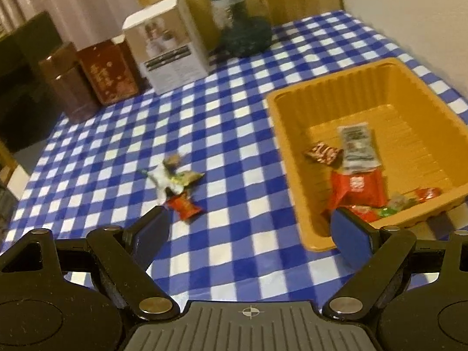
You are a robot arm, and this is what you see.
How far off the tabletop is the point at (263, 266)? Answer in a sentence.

Measured up from the tabletop, the point at (263, 266) is at 0 millimeters.

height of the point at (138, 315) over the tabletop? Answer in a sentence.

Relative to the tabletop, the height of the point at (138, 315) is 259 millimeters.

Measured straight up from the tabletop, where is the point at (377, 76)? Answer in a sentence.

Measured up from the tabletop, the point at (377, 76) is at 47 millimeters.

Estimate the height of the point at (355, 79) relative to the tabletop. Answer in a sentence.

Measured up from the tabletop, the point at (355, 79) is at 51 millimeters.

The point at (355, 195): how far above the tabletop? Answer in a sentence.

Measured up from the tabletop, the point at (355, 195) is at 25 millimeters.

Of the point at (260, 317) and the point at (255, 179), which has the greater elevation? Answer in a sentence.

The one that's higher is the point at (260, 317).

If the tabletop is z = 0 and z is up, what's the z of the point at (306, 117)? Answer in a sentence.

Measured up from the tabletop, the point at (306, 117) is at 18 millimeters.

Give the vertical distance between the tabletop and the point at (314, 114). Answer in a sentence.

The point at (314, 114) is 18 millimeters above the tabletop.

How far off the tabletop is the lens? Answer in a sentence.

The lens's height over the tabletop is 311 millimeters.

